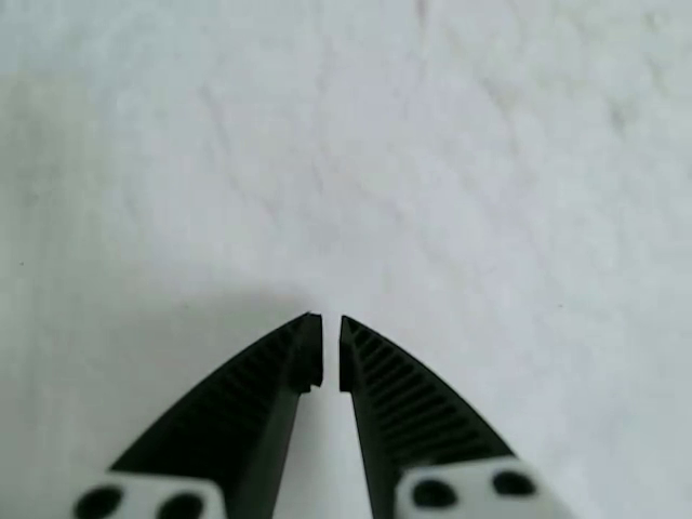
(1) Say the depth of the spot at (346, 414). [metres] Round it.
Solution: around 0.14 metres
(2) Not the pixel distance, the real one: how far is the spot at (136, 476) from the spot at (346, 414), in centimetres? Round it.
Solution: around 7 centimetres
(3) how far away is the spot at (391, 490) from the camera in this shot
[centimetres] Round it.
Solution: around 8 centimetres
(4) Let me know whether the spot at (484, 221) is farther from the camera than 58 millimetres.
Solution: yes
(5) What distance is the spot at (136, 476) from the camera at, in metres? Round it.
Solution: around 0.08 metres
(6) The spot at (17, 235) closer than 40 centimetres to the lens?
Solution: yes
